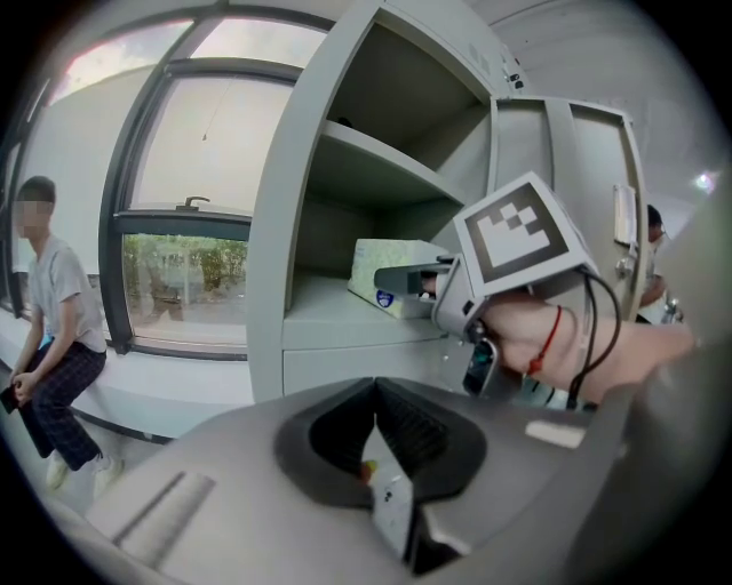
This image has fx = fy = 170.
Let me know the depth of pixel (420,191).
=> 0.265 metres
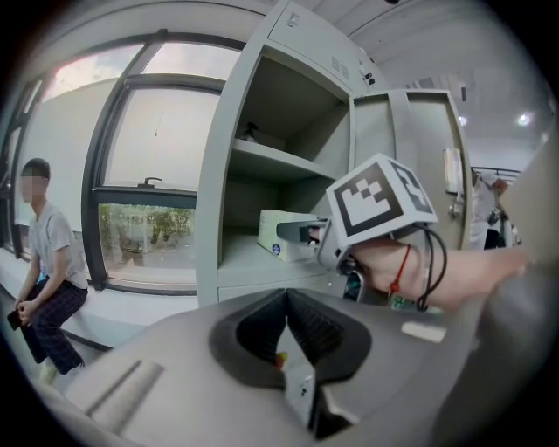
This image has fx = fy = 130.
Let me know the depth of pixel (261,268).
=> 0.198 metres
